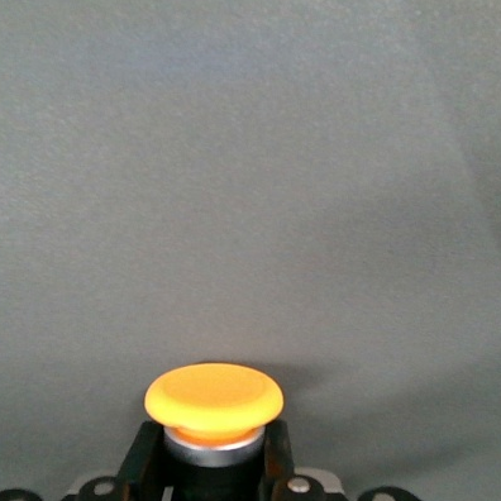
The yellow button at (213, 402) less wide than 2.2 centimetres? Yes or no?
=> no
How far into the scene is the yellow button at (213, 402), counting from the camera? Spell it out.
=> fourteen centimetres
